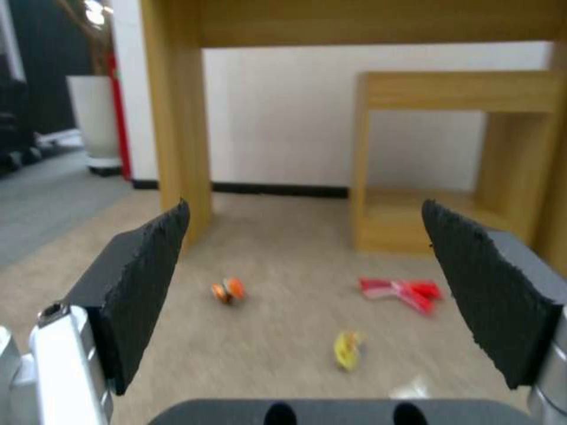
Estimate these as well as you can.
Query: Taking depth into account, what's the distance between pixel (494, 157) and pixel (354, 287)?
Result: About 74.8 cm.
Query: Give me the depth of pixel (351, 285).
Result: About 90.1 cm.
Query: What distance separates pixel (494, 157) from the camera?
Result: About 113.9 cm.
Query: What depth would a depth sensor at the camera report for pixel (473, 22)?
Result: About 103.8 cm.
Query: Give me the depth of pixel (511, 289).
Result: About 8.0 cm.
